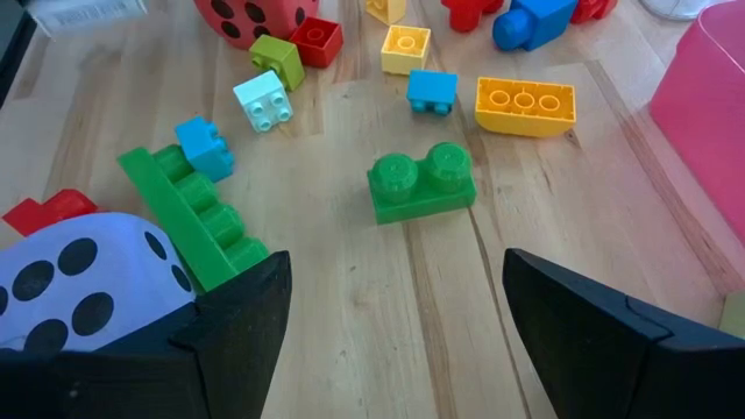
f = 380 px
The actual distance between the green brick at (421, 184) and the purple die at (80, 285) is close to 7 in.
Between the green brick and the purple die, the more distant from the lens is the green brick.
